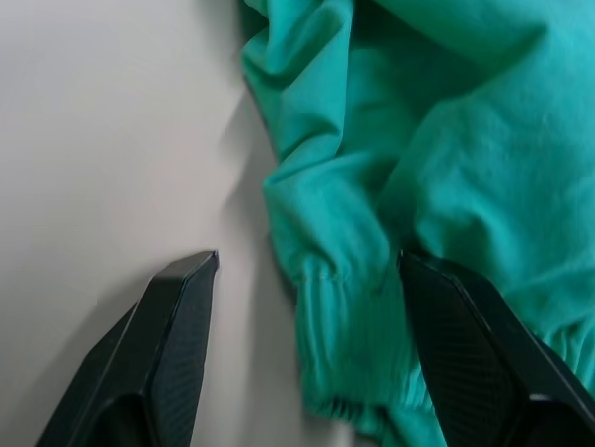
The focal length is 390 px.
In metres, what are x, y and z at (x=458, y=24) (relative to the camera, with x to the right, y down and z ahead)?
(0.034, -0.042, 0.083)

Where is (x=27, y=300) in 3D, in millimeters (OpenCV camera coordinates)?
(-58, 17, 82)

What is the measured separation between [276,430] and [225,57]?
0.380 ft

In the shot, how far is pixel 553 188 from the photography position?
3.17 inches

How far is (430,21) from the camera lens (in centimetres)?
8.7

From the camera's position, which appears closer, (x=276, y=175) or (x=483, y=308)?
(x=483, y=308)

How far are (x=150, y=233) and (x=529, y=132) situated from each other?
0.290ft

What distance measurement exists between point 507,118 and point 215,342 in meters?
0.080

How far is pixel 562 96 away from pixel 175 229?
90mm

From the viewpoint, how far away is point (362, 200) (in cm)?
10.0

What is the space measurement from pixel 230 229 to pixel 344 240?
31 millimetres

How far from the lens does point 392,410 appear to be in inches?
3.65

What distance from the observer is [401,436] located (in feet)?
0.302

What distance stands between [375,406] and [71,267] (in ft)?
0.257

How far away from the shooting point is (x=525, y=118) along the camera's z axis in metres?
0.078

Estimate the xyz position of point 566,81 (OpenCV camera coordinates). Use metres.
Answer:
(0.052, -0.027, 0.076)

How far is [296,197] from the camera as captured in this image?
3.75 inches

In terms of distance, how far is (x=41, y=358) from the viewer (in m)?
0.079

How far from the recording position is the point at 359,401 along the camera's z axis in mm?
94

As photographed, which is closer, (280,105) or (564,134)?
(564,134)

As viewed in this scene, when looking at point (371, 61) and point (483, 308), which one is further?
point (371, 61)
